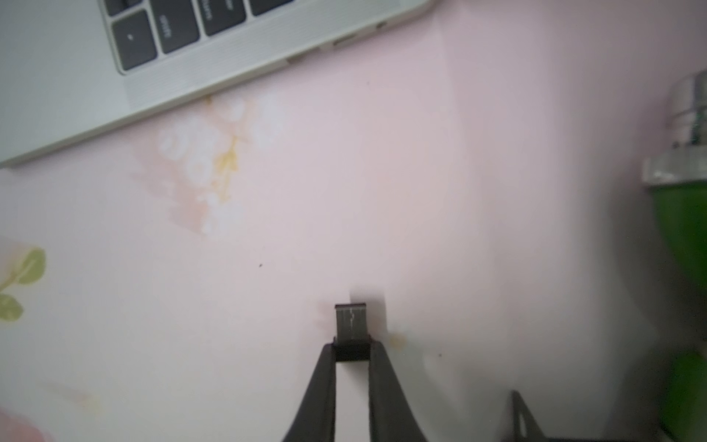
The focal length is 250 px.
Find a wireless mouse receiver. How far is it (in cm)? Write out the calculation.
Location: (351, 325)
Endpoints: (336, 324), (367, 323)
Apparent size = √((367 - 336)² + (324 - 323)²) = 31 px
Physical size ≈ 1.2 cm
Distance = focal length · physical size / apparent size = 250 · 1.2 / 31 = 9.7 cm
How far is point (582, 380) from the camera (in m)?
0.091
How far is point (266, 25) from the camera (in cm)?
8.5
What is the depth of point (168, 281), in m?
0.114
